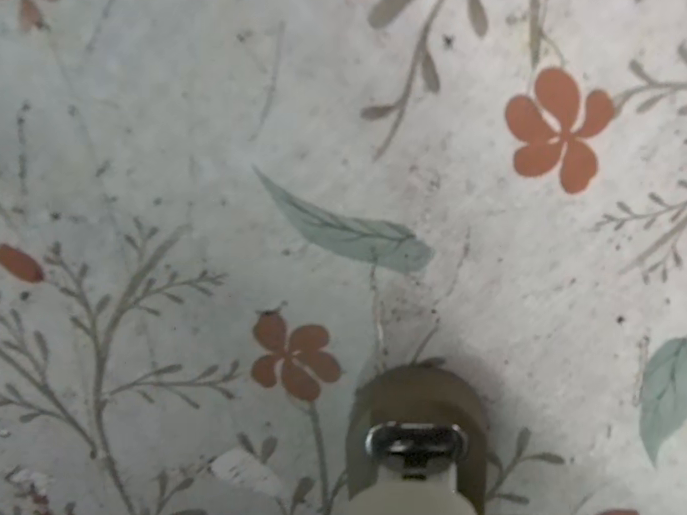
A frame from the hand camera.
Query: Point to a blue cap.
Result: blue cap not visible
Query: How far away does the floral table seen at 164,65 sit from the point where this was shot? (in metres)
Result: approximately 0.113 metres
